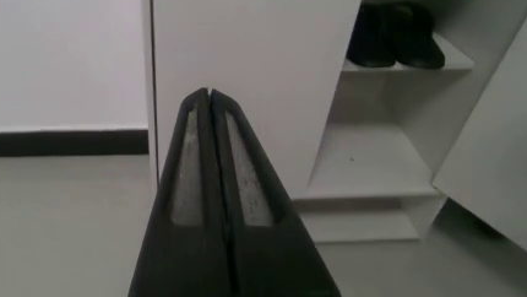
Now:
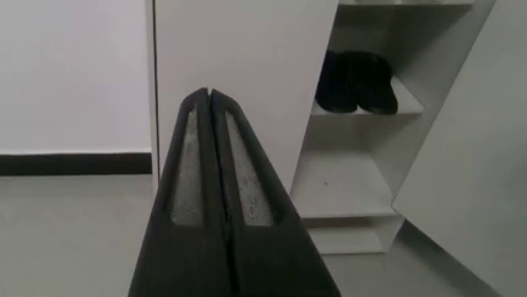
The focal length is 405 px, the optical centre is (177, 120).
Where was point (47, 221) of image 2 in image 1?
[28, 207]
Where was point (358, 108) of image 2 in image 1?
[396, 63]
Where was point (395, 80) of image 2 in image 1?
[437, 34]
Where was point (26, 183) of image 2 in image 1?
[6, 165]
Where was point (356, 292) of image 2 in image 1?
[389, 286]
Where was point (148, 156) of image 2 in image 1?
[145, 134]
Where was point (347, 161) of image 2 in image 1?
[375, 135]
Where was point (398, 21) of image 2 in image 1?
out of view
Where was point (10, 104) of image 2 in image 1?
out of view
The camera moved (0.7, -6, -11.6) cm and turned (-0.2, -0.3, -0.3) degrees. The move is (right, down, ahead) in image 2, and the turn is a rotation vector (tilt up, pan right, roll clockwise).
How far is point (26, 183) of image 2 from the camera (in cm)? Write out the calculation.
Match in image 1: (6, 165)
Lens distortion: small
Corrected for the turn = (6, 165) rotated by (0.2, 0.3, 0.3) degrees = (8, 163)
Parallax in y = 163 − 183 = -20 px
Pixels from centre = 163 − 120 = 43 px
Depth = (focal length × move down − pixels from centre × move ahead) / parallax = (405 × (-6) − 43 × (-11.6)) / (-20) = (-2430 − (-498.8)) / (-20) = -1931.2 / (-20) = 96.6 cm
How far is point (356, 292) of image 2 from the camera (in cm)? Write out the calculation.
Match in image 1: (389, 286)
Lens distortion: small
Corrected for the turn = (389, 286) rotated by (0.2, 0.3, 0.3) degrees = (391, 286)
Parallax in x = 391 − 356 = 35 px
Pixels from centre = 391 − 177 = 214 px
Depth = (focal length × move right − pixels from centre × move ahead) / parallax = (405 × 0.7 − 214 × (-11.6)) / 35 = (283.5 − (-2482.4)) / 35 = 2765.9 / 35 = 79.0 cm
